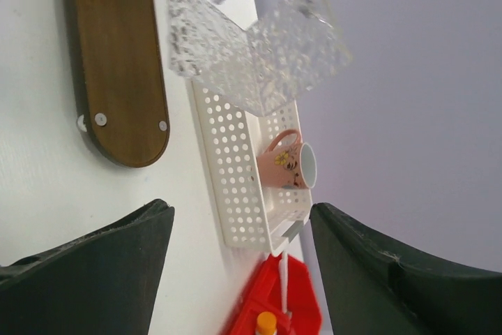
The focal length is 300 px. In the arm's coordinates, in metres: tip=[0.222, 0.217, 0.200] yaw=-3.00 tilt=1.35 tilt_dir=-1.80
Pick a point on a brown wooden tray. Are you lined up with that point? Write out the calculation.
Brown wooden tray: at (120, 54)
Going straight down, the gripper lands at: (44, 218)
Error right in the image: about 0.030 m
Error up in the image: about 0.164 m
Image right, in the arm's axes = (cos(yaw), sin(yaw)) = (cos(-3.00), sin(-3.00)) = (-0.990, -0.141)
Image up, in the arm's axes = (-sin(yaw), cos(yaw)) = (0.141, -0.990)
Move = error right * image right + error up * image up = 0.030 * (-0.990, -0.141) + 0.164 * (0.141, -0.990) = (-0.007, -0.167) m
New position = tip + move = (0.222, 0.217) + (-0.007, -0.167) = (0.215, 0.050) m
Distance to move = sqrt((-0.007)^2 + (-0.167)^2) = 0.167 m
Lined up (within 0.02 m)? 0.167 >= 0.02, so no
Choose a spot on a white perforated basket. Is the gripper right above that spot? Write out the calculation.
White perforated basket: at (264, 213)
Going straight down, the gripper lands at: (44, 218)
Error right in the image: about 0.240 m
Error up in the image: about 0.024 m
Image right, in the arm's axes = (cos(yaw), sin(yaw)) = (cos(-3.00), sin(-3.00)) = (-0.990, -0.141)
Image up, in the arm's axes = (-sin(yaw), cos(yaw)) = (0.141, -0.990)
Move = error right * image right + error up * image up = 0.240 * (-0.990, -0.141) + 0.024 * (0.141, -0.990) = (-0.234, -0.058) m
New position = tip + move = (0.222, 0.217) + (-0.234, -0.058) = (-0.012, 0.159) m
Distance to move = sqrt((-0.234)^2 + (-0.058)^2) = 0.241 m
Lined up (within 0.02 m)? 0.241 >= 0.02, so no
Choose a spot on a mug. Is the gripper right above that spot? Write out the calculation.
Mug: at (286, 163)
Going straight down, the gripper lands at: (44, 218)
Error right in the image: about 0.327 m
Error up in the image: about 0.116 m
Image right, in the arm's axes = (cos(yaw), sin(yaw)) = (cos(-3.00), sin(-3.00)) = (-0.990, -0.141)
Image up, in the arm's axes = (-sin(yaw), cos(yaw)) = (0.141, -0.990)
Move = error right * image right + error up * image up = 0.327 * (-0.990, -0.141) + 0.116 * (0.141, -0.990) = (-0.307, -0.161) m
New position = tip + move = (0.222, 0.217) + (-0.307, -0.161) = (-0.085, 0.056) m
Distance to move = sqrt((-0.307)^2 + (-0.161)^2) = 0.347 m
Lined up (within 0.02 m)? 0.347 >= 0.02, so no
